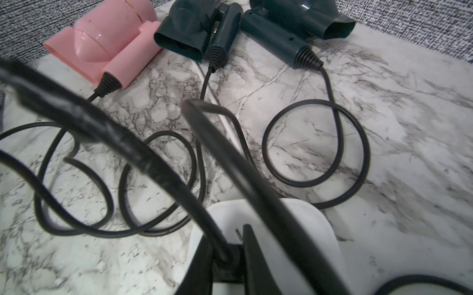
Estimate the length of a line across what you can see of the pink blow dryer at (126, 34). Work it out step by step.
Real span ≈ 15.7 cm
Edge pixels: (76, 71), (155, 14)
Span in pixels = √((155 - 76)² + (71 - 14)²) = 97 px
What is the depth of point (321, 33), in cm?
20.2
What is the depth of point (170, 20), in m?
0.232
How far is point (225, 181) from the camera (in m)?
0.161
